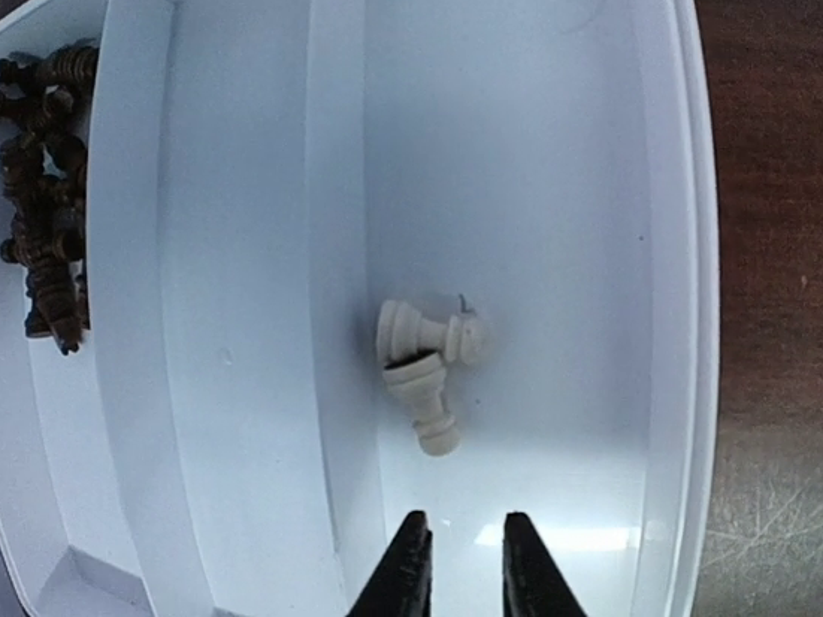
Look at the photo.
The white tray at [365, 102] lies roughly 0.115 m from the fingertips.
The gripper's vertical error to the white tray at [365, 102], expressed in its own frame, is 0.075 m up.
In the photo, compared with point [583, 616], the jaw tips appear higher.
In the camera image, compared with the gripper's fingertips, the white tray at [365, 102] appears higher.
